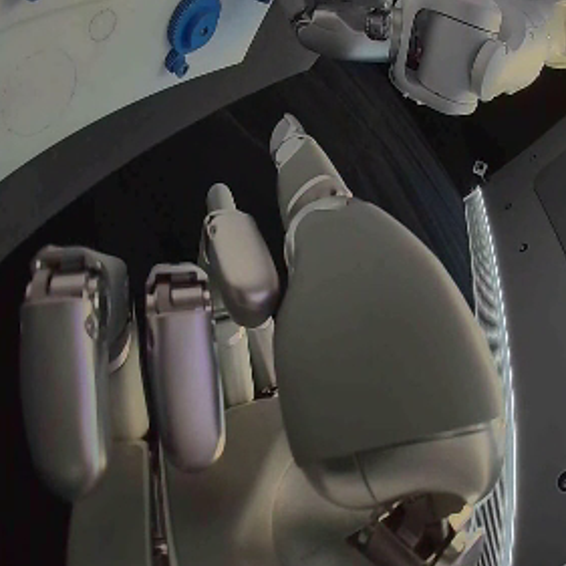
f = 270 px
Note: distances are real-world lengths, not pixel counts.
measured distance the point at 367,160 to the point at 492,216: 146 cm
point-to-point distance the point at 498,160–the point at 520,329: 162 cm
range the point at 351,160 to the point at 538,303: 130 cm
the point at 454,196 z distance from camera: 212 cm
the point at 492,216 depth: 184 cm
